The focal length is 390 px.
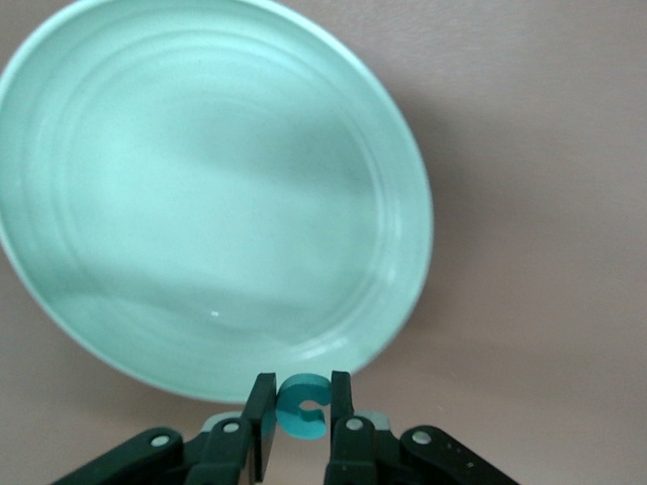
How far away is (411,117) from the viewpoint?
0.565ft

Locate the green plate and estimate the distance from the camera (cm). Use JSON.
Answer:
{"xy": [203, 193], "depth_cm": 18.7}

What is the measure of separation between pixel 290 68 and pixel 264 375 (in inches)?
4.93

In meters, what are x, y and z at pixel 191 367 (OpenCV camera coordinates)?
(-0.075, 0.067, 0.217)

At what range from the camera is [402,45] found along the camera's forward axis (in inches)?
6.32

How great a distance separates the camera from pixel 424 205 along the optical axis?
165mm

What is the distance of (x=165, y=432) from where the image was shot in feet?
0.364

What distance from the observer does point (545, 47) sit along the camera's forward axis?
0.518 feet

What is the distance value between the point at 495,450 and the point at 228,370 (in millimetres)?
183

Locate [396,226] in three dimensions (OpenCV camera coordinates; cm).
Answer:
(3.2, -0.9, 18.0)

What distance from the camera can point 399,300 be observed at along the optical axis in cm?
18.6

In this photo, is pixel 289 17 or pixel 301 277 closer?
pixel 289 17

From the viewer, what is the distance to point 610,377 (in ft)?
0.744

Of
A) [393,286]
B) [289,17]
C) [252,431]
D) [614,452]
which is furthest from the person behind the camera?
[614,452]

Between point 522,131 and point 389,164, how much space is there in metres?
0.062

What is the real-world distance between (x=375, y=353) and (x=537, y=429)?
0.451ft

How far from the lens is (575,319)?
0.693 ft

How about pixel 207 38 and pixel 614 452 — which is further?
pixel 614 452
